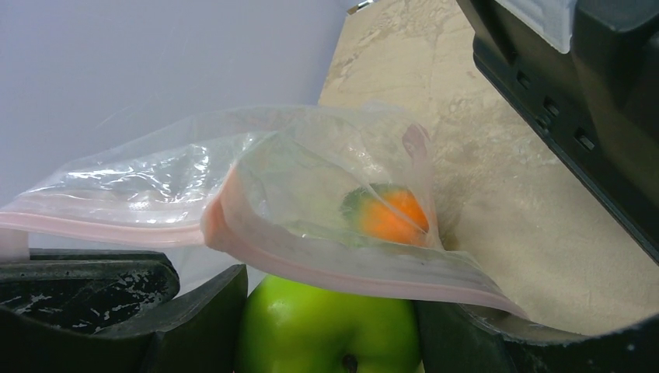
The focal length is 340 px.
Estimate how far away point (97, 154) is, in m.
0.405
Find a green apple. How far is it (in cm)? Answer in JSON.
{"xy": [314, 330], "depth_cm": 10.9}
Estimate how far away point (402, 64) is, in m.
0.448
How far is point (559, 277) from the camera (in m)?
0.241
